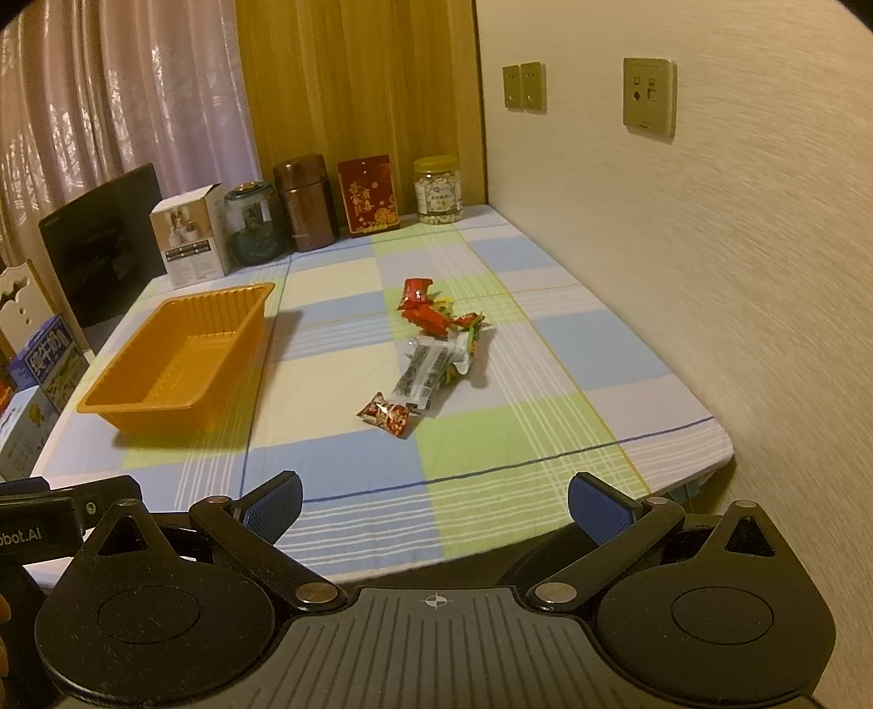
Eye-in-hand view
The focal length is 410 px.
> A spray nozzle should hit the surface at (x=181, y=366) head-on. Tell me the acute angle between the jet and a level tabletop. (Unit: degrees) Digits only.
88
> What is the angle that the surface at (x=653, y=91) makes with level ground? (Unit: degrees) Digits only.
90
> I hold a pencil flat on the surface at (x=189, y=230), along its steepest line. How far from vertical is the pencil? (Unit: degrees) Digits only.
0
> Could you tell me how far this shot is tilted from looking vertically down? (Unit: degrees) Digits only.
54
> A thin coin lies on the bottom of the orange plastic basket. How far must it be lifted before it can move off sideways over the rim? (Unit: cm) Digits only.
6.6
